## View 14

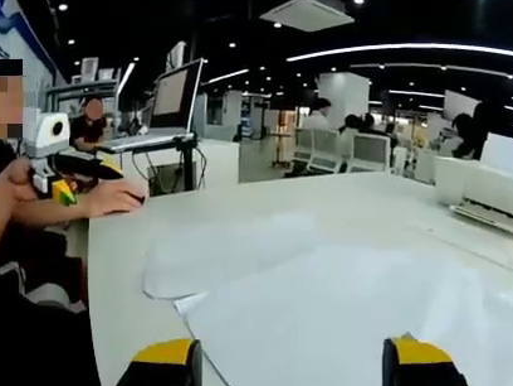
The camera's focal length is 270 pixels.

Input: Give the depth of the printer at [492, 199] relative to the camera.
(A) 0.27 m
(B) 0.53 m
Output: (B)
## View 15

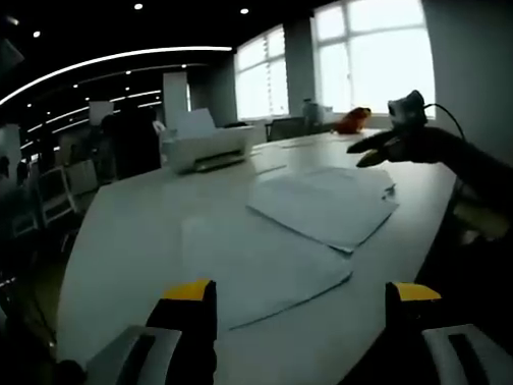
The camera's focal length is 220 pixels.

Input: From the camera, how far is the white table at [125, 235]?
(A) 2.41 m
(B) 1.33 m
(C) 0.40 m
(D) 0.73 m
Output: (C)
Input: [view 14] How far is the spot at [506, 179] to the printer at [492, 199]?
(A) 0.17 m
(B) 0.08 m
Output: (B)
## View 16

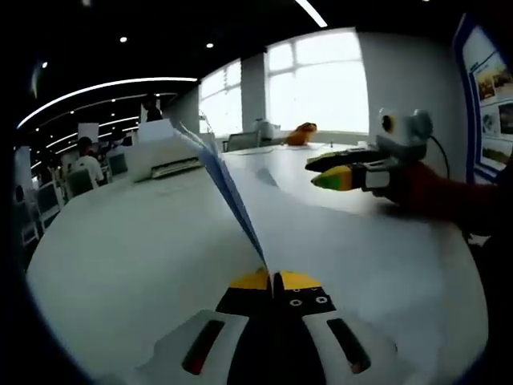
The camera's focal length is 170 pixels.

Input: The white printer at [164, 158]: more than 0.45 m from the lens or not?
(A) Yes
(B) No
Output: (A)
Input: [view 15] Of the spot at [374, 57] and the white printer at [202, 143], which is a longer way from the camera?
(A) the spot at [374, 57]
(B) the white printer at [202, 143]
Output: (A)
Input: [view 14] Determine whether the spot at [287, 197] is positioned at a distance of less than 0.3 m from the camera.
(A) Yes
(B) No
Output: (B)
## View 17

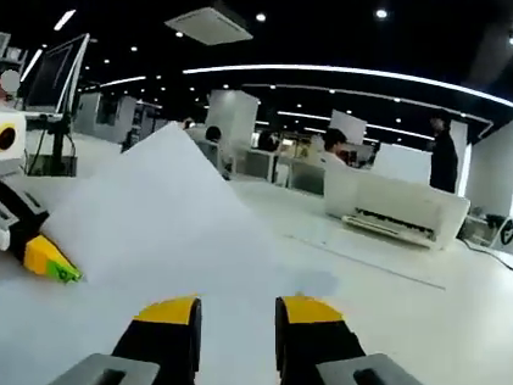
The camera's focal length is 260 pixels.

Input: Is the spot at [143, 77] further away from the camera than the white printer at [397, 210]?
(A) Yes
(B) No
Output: (A)
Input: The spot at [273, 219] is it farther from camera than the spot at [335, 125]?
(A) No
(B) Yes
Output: (A)
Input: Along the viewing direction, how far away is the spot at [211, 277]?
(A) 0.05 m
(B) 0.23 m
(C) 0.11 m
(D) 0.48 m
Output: (B)
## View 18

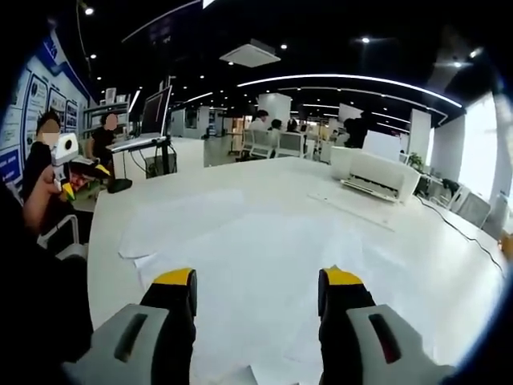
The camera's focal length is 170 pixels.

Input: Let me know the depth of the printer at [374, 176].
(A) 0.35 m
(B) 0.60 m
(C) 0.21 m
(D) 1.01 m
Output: (B)
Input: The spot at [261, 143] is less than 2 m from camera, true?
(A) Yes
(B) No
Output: (B)
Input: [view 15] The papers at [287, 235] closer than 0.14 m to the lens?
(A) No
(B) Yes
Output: (A)
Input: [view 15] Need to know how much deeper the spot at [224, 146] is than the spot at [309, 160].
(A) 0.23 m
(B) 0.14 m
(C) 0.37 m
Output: (B)
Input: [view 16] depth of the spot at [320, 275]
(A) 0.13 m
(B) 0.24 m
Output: (A)
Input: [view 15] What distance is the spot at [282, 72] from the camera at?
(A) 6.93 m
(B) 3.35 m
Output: (B)
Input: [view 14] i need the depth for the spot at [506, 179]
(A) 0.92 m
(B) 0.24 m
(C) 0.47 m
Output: (C)
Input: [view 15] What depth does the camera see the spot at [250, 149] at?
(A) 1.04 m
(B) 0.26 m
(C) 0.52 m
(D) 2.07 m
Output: (A)
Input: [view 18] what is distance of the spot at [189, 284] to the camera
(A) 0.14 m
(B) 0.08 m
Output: (B)
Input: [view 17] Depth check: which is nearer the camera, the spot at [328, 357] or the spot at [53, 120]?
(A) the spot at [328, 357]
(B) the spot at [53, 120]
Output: (A)
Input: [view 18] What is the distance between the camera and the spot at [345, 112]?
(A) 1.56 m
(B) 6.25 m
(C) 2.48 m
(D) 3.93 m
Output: (C)
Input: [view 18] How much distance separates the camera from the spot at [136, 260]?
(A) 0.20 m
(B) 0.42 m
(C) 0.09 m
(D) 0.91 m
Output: (A)
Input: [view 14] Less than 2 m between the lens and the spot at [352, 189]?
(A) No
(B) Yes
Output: (B)
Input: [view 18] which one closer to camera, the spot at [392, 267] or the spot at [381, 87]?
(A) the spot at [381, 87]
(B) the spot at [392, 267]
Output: (B)
